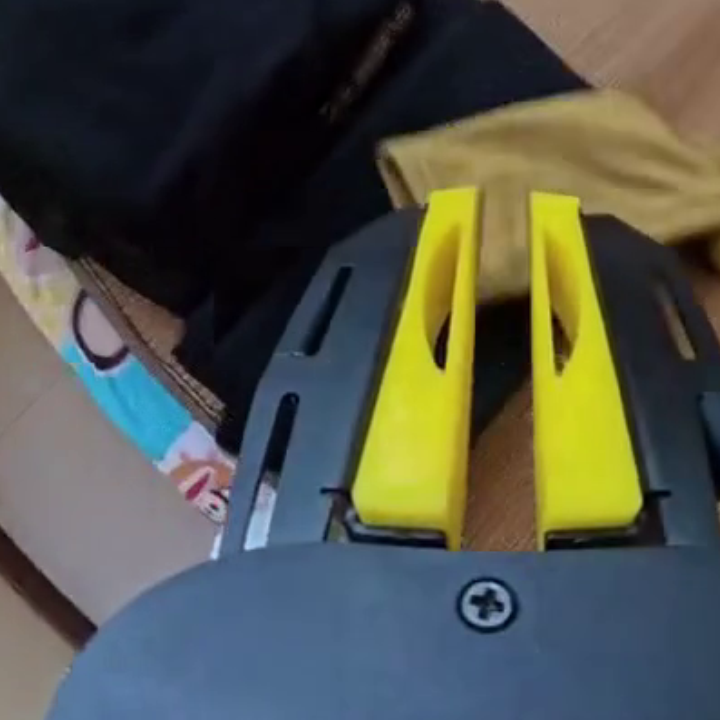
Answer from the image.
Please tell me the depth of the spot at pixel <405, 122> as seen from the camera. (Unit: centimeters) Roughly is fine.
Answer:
32 centimeters
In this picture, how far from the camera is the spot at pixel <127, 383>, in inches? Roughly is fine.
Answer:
16 inches
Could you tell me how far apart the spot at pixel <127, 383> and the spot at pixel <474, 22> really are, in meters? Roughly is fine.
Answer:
0.39 meters
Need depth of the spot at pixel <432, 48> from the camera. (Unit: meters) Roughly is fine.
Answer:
0.32 meters
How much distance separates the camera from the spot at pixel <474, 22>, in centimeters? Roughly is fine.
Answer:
32 centimeters
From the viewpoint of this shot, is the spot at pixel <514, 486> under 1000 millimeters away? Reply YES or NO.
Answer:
YES
